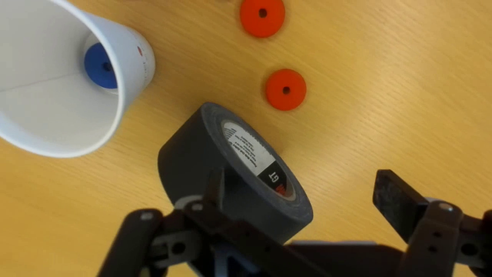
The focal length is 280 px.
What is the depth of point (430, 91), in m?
0.26
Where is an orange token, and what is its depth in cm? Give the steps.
Pixel: (262, 12)
Opposite edges: (240, 18), (284, 18)
Apparent size = 284 - 240 = 44 px
True size ≈ 3.6 cm
Depth = focal length · true size / apparent size = 280 · 3.6 / 44 = 22.9 cm
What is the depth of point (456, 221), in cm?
10.6
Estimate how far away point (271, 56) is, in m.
0.25
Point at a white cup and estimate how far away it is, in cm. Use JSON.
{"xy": [62, 112], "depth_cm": 19.6}
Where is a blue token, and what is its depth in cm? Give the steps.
Pixel: (98, 66)
Opposite edges: (91, 47), (106, 88)
Apparent size = √((106 - 91)² + (88 - 47)²) = 44 px
True size ≈ 3.5 cm
Depth = focal length · true size / apparent size = 280 · 3.5 / 44 = 22.3 cm
